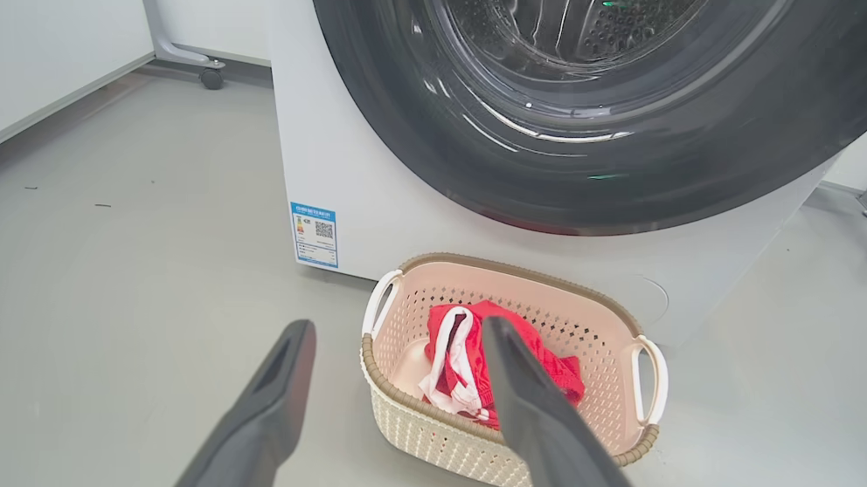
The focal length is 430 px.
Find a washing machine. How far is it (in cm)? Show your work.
Location: (572, 114)
Edges: (281, 148), (843, 148)
Apparent size = 843 - 281 = 562 px
True size ≈ 53.6 cm
Distance from the camera = focal length · true size / apparent size = 430 · 53.6 / 562 = 41.0 cm
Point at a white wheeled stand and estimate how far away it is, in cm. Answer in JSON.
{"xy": [168, 51], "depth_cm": 102.0}
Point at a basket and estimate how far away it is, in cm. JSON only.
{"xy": [587, 328], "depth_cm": 48.8}
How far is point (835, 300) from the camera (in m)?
0.72
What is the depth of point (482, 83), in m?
0.43
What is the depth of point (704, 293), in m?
0.50
